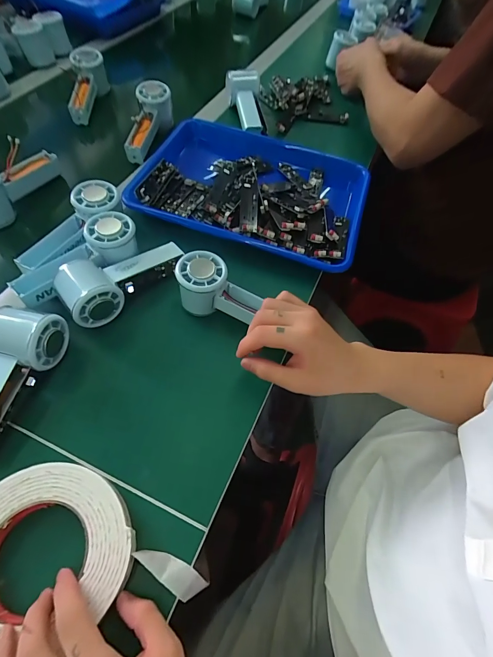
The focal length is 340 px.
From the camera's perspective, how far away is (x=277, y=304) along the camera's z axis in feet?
1.110

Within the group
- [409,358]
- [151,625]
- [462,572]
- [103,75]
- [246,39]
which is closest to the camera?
[151,625]

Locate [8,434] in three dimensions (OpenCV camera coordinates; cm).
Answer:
(-22.9, 10.2, 32.4)

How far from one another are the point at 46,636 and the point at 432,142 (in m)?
0.683

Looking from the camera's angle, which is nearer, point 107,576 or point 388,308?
point 107,576

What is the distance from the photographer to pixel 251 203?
473mm

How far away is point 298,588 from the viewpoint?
1.471ft

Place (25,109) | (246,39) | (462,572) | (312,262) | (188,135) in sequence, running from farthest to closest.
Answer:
(246,39) > (25,109) > (188,135) > (312,262) > (462,572)

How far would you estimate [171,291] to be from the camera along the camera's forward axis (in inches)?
16.93

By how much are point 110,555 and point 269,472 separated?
0.710 metres

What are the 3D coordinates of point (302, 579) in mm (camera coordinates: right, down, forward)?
(76, 338, 453)

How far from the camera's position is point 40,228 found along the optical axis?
0.521m

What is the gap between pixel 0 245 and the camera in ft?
1.592

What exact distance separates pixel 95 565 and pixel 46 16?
0.936 meters

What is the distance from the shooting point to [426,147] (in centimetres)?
49.8

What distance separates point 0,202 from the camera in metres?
0.442

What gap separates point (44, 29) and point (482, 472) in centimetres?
101.3

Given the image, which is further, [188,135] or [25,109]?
[25,109]

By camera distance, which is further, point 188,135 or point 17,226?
point 188,135

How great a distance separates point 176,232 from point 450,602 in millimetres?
486

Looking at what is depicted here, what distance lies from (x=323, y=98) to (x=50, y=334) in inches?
26.69

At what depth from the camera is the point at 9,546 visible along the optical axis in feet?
0.929

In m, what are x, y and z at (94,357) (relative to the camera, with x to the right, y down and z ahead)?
(-0.172, 0.033, 0.381)
